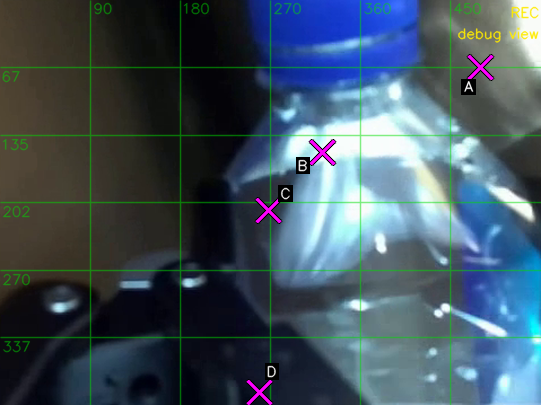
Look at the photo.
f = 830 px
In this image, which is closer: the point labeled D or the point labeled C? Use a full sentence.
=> Checking the point labeled D against the point labeled C, the one with less depth is the point labeled D.
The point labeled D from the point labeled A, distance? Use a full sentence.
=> The real-world distance between the point labeled D and the point labeled A is approximately 89 millimeters.
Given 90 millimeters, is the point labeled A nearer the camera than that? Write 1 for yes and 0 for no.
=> 0
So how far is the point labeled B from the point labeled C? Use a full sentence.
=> The 3D distance between the point labeled B and the point labeled C comes to 14 millimeters.
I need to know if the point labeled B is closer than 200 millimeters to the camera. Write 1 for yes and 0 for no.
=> 1
